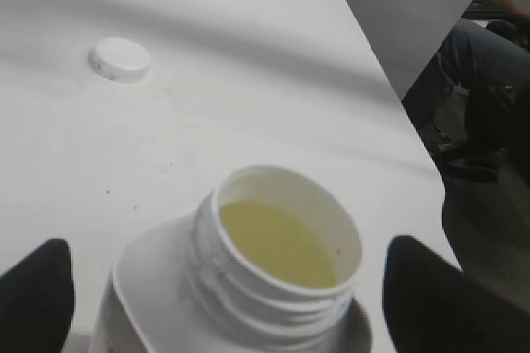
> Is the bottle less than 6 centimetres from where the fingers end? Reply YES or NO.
YES
